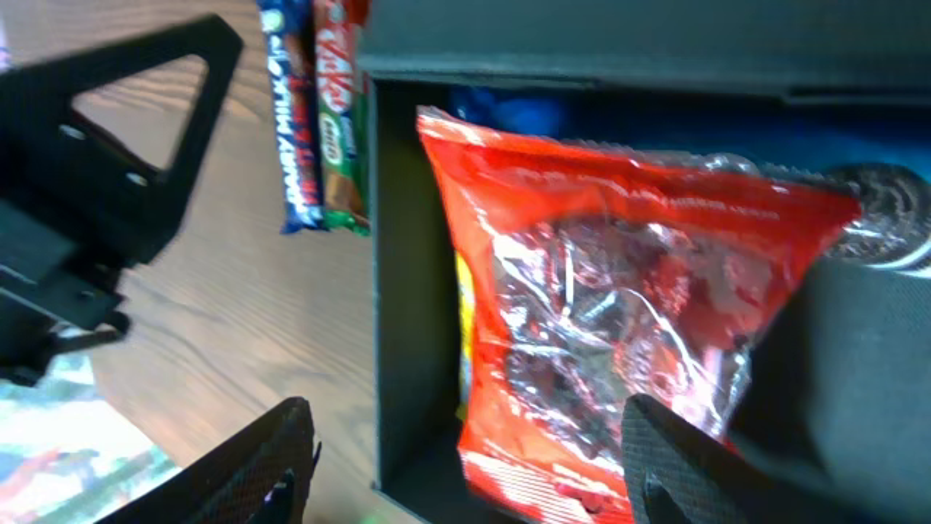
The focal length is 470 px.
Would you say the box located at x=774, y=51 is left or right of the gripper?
Right
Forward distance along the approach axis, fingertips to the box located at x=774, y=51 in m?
About 0.032m
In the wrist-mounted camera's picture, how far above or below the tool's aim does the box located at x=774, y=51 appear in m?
Up by 0.070m
